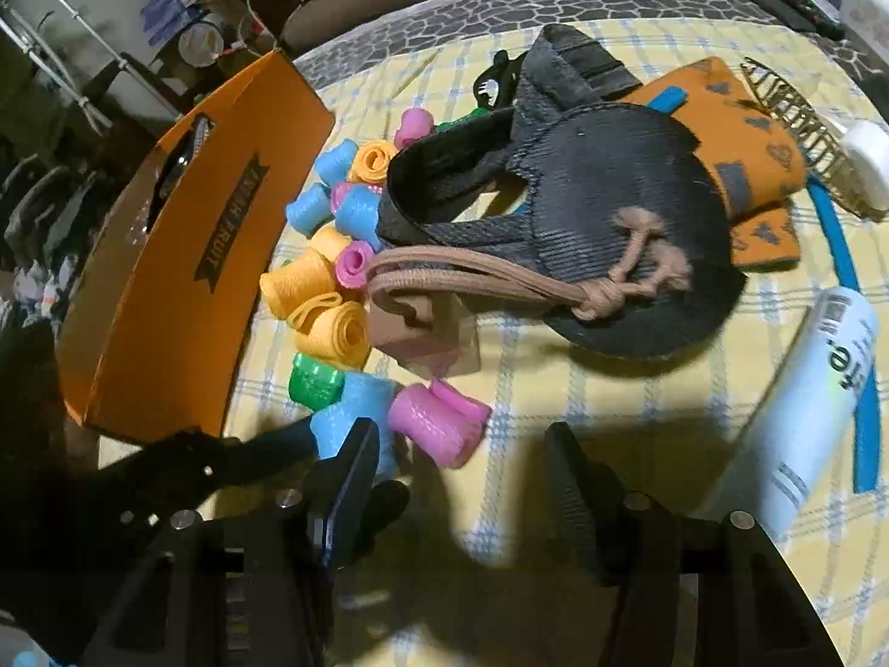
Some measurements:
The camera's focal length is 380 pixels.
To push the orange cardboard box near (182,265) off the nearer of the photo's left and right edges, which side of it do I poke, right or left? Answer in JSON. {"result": "right"}
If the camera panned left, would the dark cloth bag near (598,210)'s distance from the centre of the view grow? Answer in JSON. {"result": "yes"}
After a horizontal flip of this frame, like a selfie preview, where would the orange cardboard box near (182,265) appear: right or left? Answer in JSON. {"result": "right"}
